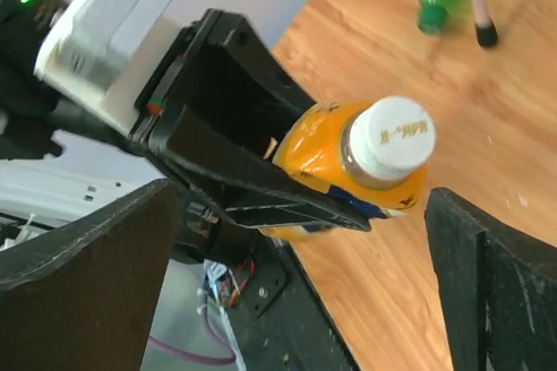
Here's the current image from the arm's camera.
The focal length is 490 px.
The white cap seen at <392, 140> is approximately 3.4 cm in width.
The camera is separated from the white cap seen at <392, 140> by 18.3 cm.
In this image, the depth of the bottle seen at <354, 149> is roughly 19.1 cm.
